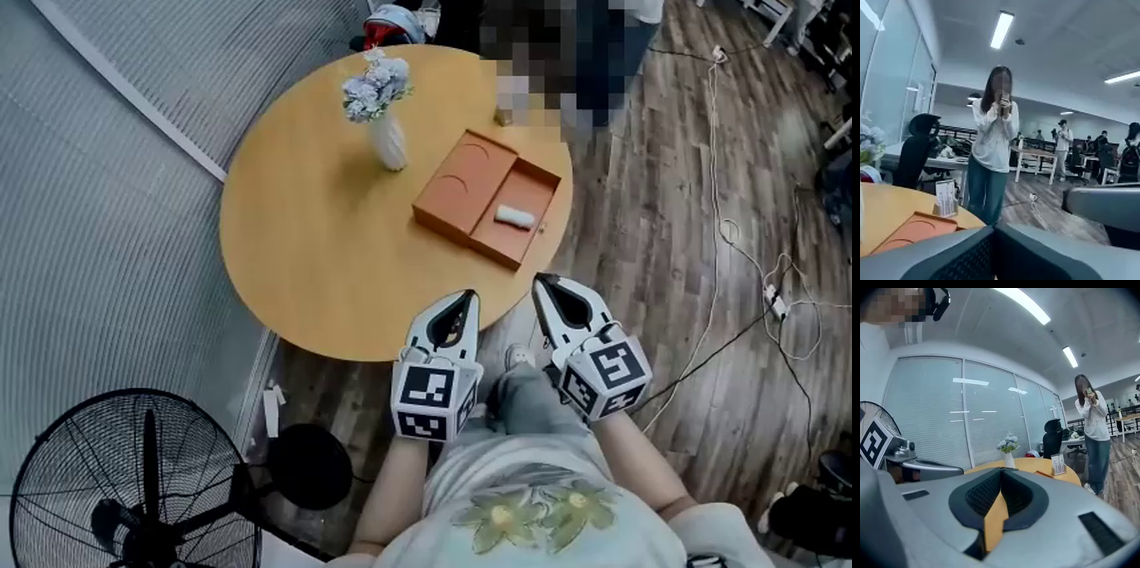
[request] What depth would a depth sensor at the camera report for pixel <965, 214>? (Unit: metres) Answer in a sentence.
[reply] It's about 0.71 meters away.
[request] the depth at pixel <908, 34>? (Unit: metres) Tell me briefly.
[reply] Roughly 1.81 meters.
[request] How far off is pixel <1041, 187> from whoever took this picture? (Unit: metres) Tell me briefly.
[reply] Depth: 3.91 meters.
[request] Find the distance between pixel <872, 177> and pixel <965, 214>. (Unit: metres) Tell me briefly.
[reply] approx 0.69 meters
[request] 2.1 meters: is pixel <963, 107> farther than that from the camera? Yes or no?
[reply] yes
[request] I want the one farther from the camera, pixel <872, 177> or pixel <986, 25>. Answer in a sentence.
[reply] Pixel <986, 25> sits farther back.
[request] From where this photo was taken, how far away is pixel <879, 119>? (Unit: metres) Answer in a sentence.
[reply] I'd say 1.56 meters.
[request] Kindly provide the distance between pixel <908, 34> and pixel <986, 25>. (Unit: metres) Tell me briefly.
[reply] approx 2.18 meters
